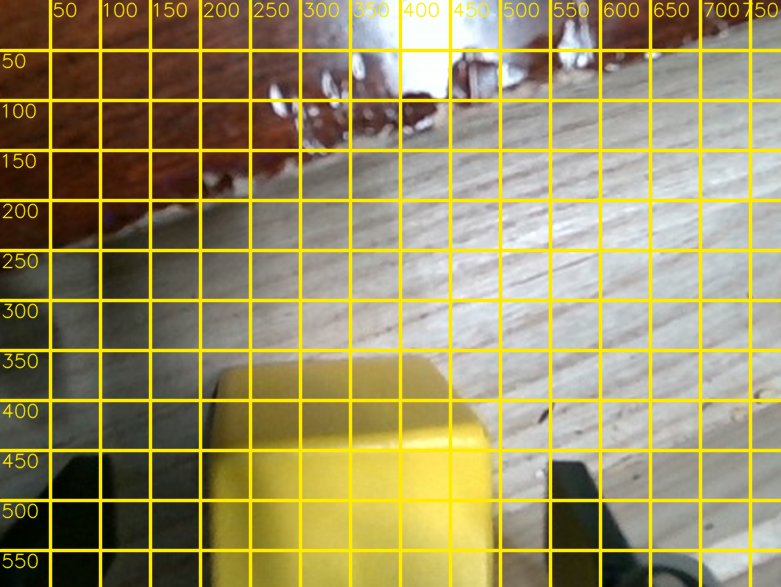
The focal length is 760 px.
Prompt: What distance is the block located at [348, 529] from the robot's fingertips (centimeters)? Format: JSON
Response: {"answer_cm": 3.5}

